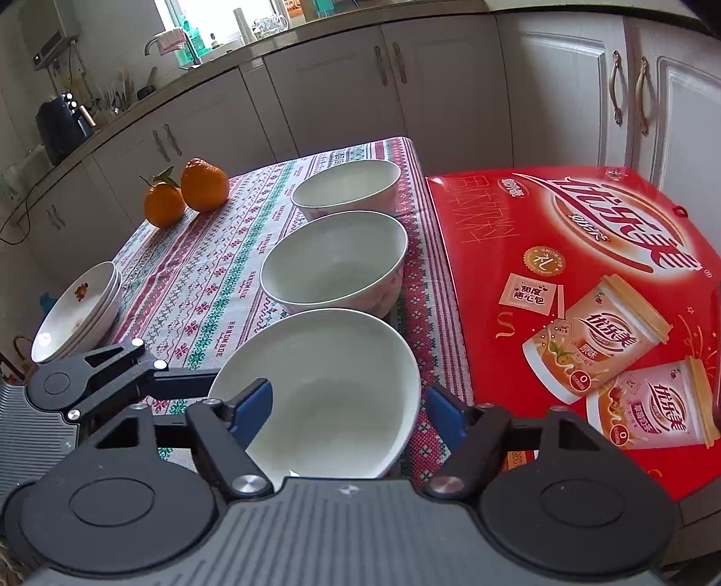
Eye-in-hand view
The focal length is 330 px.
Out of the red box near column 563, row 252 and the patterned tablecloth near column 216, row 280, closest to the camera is the red box.
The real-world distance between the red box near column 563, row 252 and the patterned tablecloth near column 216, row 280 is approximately 36.1 cm.
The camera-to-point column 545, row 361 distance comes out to 20.4 cm.
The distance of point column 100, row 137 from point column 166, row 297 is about 117.7 cm.
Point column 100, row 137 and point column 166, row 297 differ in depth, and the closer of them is point column 166, row 297.
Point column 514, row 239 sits 29.2 cm from the camera.
